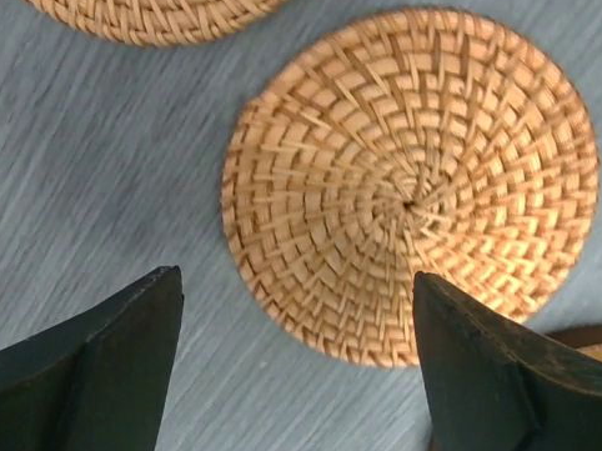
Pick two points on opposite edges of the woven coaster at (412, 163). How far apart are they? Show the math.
True span ≈ 10.6 cm
Opposite edges: (233, 257), (586, 109)
Span in pixels = √((586 - 233)² + (257 - 109)²) = 383 px
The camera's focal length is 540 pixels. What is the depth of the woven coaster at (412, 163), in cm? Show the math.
Distance = focal length · true span / span in pixels = 540 · 10.6 / 383 = 14.9 cm
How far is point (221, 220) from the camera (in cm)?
15.8
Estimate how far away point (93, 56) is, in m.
0.140
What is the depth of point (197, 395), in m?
0.181
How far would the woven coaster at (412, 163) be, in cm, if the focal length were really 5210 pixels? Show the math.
Distance = focal length · true span / span in pixels = 5210 · 10.6 / 383 = 144.2 cm
